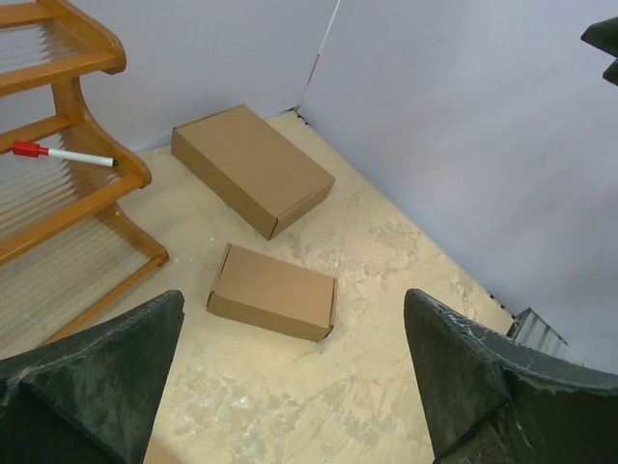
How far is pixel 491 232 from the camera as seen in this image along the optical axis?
0.789 meters

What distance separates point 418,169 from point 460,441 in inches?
31.52

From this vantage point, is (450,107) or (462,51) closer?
(462,51)

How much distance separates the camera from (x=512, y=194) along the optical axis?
28.79 inches

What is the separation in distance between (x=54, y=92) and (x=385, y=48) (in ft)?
2.021

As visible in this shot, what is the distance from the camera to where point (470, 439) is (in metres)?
0.089

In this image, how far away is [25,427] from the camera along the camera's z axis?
0.215 feet

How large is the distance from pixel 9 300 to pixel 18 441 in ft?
1.718

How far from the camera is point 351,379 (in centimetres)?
56.7

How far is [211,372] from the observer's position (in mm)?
502

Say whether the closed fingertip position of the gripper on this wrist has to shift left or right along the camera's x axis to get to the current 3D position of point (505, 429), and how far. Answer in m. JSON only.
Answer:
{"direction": "right", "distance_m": 0.046}

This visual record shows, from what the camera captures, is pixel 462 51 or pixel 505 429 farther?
pixel 462 51

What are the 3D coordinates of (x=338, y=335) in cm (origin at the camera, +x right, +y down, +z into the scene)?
(4.0, 16.2, 60.5)

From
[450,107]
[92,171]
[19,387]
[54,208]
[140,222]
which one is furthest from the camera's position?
[450,107]

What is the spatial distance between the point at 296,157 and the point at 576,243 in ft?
1.810

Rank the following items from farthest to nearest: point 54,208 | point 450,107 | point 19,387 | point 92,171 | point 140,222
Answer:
point 450,107 > point 140,222 > point 92,171 > point 54,208 > point 19,387

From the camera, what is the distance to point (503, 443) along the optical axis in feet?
0.242

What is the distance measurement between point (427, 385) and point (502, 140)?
70.4 centimetres

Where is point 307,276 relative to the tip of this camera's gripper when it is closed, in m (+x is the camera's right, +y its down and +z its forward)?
(-0.002, 0.040, 0.442)

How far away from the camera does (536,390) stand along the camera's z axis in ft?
0.208

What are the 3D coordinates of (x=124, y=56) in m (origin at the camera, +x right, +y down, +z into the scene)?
(-0.188, -0.176, 0.367)

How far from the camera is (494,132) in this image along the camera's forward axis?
709 mm

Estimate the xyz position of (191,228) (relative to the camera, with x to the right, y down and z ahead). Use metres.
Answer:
(-0.205, -0.011, 0.630)

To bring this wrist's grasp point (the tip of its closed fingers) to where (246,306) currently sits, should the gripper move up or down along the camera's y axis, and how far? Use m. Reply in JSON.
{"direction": "down", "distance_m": 0.076}

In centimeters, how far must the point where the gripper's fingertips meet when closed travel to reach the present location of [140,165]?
37.9

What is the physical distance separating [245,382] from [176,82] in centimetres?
51.9

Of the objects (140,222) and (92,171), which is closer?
(92,171)
